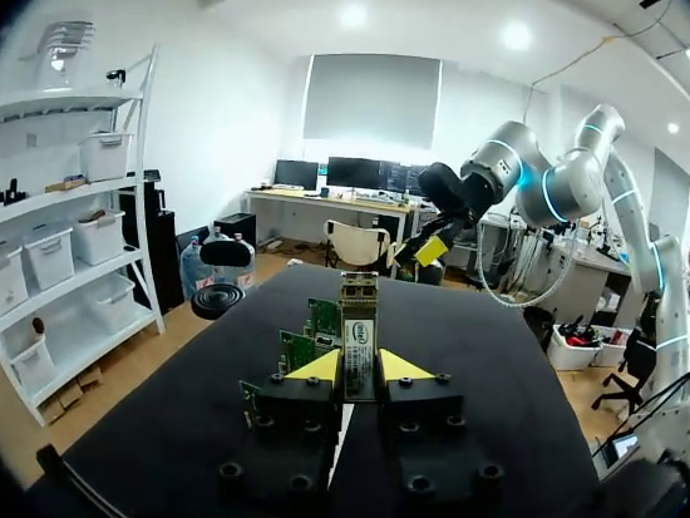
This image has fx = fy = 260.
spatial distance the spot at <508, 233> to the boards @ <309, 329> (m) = 2.531
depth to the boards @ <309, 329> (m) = 0.324
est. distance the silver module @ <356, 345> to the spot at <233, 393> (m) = 0.307
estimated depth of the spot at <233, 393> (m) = 0.321
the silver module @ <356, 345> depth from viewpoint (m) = 0.115
